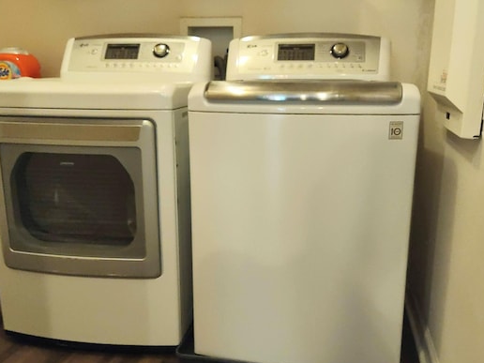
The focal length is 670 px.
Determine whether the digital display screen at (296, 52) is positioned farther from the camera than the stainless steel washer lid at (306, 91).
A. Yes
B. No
A
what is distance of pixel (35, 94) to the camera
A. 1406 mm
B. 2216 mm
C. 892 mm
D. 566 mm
B
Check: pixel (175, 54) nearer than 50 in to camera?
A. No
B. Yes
A
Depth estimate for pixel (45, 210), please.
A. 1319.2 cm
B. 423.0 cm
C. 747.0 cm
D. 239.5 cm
D
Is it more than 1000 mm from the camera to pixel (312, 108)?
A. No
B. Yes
B
